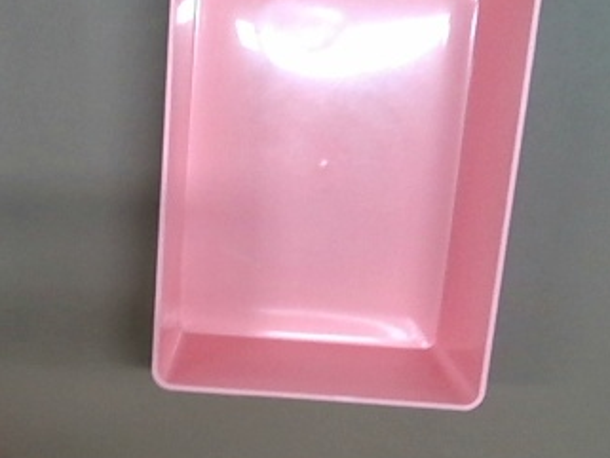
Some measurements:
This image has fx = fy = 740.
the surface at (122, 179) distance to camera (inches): 23.5
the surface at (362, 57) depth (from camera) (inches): 23.5
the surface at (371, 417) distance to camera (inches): 25.7
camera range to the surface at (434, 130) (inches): 24.1
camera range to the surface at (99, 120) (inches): 23.1
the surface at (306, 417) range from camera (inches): 25.5
